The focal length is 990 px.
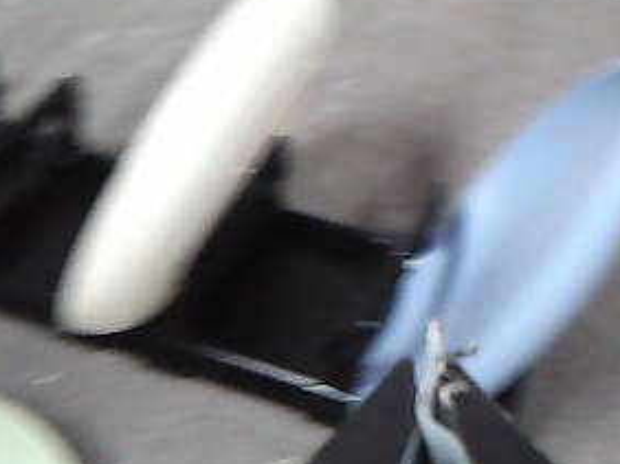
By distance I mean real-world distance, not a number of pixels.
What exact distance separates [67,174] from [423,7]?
0.299m

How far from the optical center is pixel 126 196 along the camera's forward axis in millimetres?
392

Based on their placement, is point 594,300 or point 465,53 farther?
point 465,53

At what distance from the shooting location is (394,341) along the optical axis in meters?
0.498

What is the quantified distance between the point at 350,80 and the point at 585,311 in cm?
24.1

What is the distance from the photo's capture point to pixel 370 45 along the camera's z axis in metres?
0.707

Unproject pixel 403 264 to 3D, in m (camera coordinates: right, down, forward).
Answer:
(0.049, 0.018, 0.525)

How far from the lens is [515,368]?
1.189 ft

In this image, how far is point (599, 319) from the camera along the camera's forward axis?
533mm

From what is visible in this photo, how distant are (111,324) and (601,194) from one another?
21.8cm

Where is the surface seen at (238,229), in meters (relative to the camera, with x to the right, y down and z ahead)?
(-0.038, -0.001, 0.536)

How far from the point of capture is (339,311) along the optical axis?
0.534 metres

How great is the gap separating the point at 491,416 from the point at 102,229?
30.7 cm

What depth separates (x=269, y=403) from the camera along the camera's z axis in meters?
0.502

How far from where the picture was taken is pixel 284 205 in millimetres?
569

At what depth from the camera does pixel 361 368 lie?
0.484m

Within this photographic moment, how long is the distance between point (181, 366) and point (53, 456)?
0.247 feet

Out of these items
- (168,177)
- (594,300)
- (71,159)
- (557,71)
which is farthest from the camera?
(557,71)

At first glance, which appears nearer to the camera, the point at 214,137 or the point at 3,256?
the point at 214,137

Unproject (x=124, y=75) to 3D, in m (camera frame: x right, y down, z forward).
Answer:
(-0.124, -0.106, 0.684)

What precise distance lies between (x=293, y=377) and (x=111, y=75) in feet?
0.963

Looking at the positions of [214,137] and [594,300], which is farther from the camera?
[594,300]

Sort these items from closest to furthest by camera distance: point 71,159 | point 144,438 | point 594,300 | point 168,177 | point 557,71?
point 168,177, point 144,438, point 594,300, point 71,159, point 557,71
